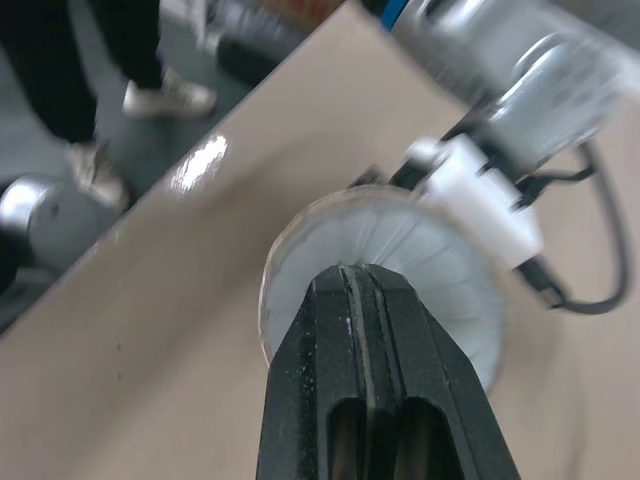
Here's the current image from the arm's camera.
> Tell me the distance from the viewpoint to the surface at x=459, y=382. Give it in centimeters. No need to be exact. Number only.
6
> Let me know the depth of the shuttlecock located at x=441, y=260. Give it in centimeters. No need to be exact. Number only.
11
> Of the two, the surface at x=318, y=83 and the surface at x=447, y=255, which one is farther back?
surface at x=318, y=83
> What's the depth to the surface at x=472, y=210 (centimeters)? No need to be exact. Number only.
14
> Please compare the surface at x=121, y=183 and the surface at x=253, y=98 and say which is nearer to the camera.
surface at x=253, y=98
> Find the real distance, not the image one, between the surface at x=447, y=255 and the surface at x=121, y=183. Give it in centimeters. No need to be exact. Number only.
105
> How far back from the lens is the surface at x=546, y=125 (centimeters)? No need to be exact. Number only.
18
